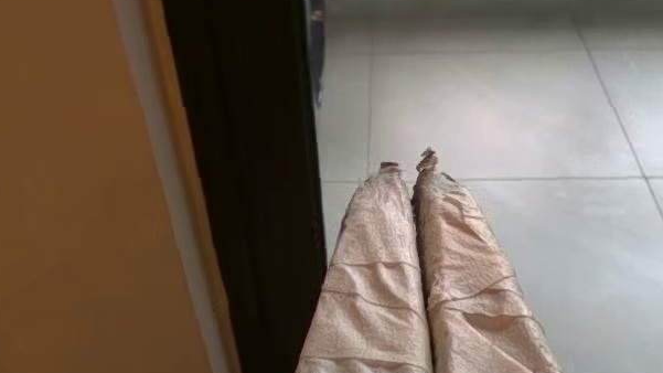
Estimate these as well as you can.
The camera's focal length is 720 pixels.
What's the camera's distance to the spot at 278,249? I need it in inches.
35 inches or so.
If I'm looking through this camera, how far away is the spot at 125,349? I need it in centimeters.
The spot at 125,349 sits about 89 centimeters away.
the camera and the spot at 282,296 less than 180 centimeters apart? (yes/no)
yes
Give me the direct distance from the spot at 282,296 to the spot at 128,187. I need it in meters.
The distance is about 0.30 meters.
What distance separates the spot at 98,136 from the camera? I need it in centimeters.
Its depth is about 67 centimeters.
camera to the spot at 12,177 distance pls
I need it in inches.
About 29 inches.
